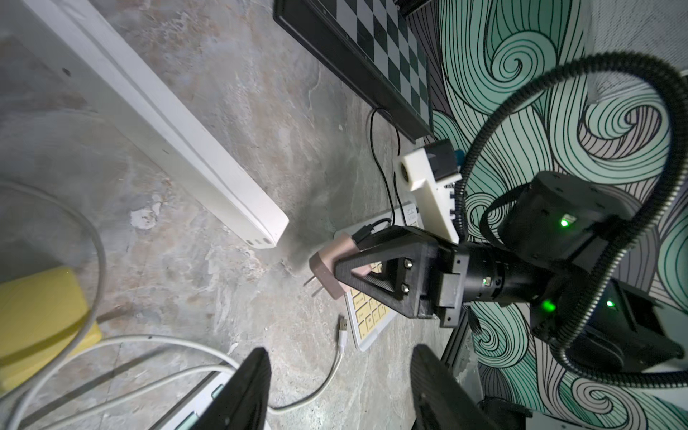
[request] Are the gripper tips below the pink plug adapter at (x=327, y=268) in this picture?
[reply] Yes
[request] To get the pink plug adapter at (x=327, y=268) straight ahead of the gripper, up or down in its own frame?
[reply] Down
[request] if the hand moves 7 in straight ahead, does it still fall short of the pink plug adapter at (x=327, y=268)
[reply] No
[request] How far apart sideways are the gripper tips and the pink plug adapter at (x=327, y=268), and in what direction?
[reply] 10 mm left
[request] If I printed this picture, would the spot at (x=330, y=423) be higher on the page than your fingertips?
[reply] No
